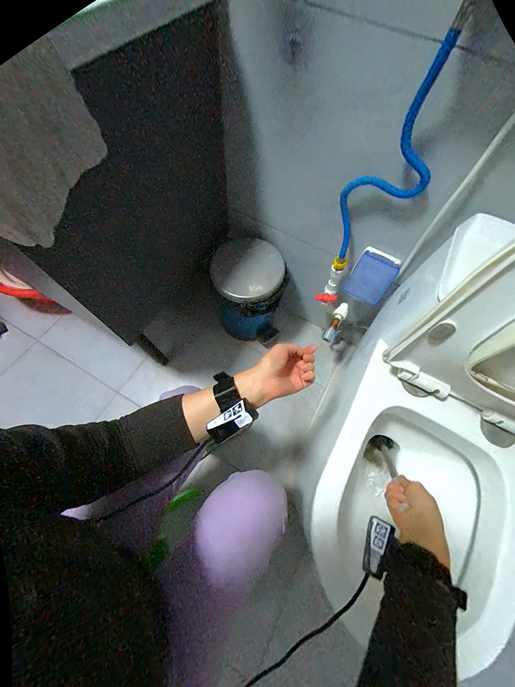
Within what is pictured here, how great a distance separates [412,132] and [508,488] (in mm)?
651

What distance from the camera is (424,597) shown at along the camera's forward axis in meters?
0.297

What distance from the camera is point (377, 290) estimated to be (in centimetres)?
65.6

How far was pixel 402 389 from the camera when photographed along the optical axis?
51.5 centimetres

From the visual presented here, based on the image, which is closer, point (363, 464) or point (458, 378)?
point (458, 378)

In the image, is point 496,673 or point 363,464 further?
point 496,673

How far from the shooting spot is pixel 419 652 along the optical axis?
266 millimetres

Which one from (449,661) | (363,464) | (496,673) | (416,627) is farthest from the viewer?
(496,673)

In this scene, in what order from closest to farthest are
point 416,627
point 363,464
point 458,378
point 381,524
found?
point 416,627
point 381,524
point 458,378
point 363,464

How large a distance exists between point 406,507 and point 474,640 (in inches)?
8.64

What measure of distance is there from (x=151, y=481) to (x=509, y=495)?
0.641 metres

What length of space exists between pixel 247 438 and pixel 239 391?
55.7 centimetres

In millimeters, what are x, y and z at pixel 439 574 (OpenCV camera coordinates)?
(228, 289, 307)

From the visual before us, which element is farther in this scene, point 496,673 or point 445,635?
point 496,673

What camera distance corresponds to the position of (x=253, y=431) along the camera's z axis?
2.808 feet

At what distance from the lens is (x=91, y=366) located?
99.6 centimetres

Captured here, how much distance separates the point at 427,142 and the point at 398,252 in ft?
0.718

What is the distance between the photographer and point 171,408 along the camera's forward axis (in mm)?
391

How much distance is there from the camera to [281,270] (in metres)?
0.736

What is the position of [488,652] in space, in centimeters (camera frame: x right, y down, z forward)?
(35.1, 47.0, 37.3)

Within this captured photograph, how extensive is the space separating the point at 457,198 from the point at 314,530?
64.0 cm

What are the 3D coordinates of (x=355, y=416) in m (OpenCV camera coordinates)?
(0.199, 0.148, 0.496)

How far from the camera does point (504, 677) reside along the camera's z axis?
821mm
